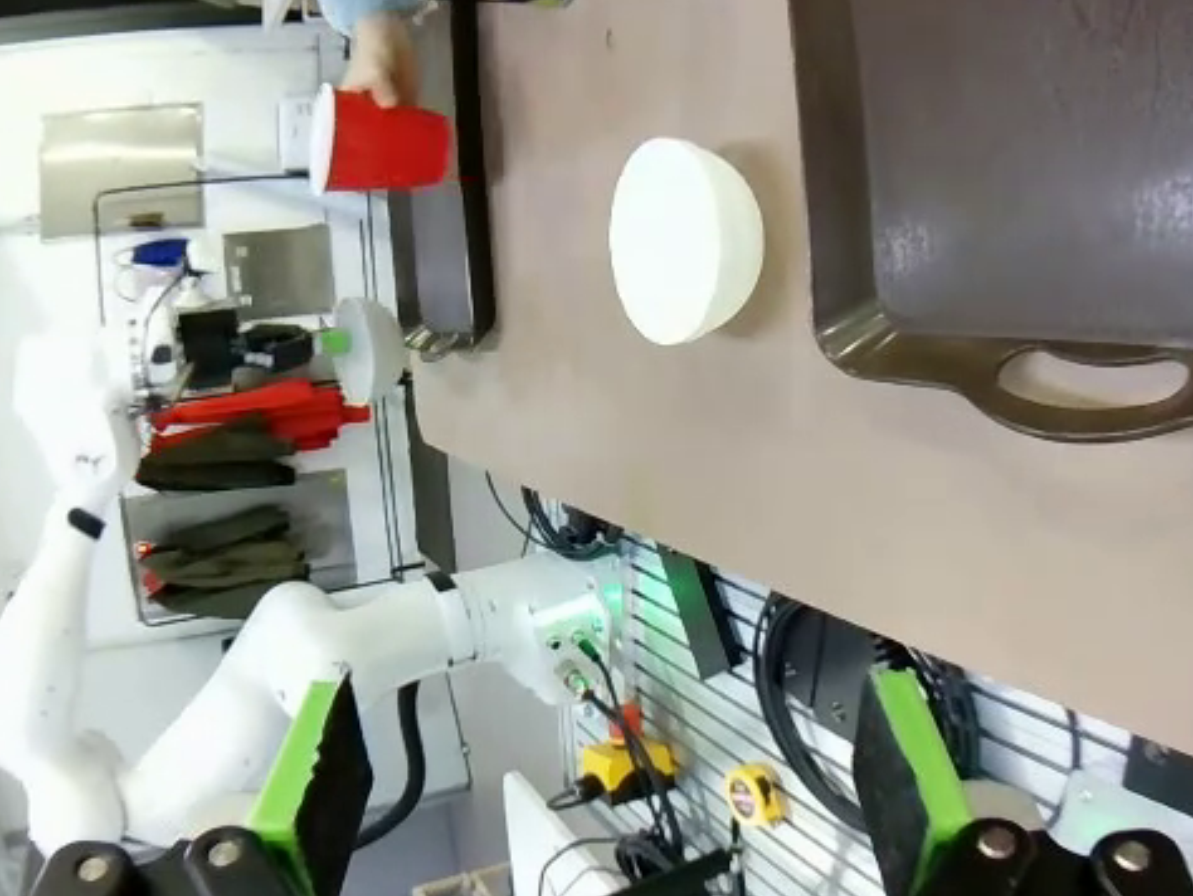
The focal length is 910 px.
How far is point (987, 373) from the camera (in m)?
0.340
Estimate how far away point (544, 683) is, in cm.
103.6
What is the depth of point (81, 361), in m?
0.788
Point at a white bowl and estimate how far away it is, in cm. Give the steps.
Location: (688, 217)
Opposite edges: (687, 142), (687, 341)
Size in the image = 341 - 142 = 199 px
Physical size ≈ 10.4 cm
Distance = focal length * physical size / size in the image = 910 * 10.4 / 199 = 47.6 cm
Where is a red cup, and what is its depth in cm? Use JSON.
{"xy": [368, 147], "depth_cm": 83.7}
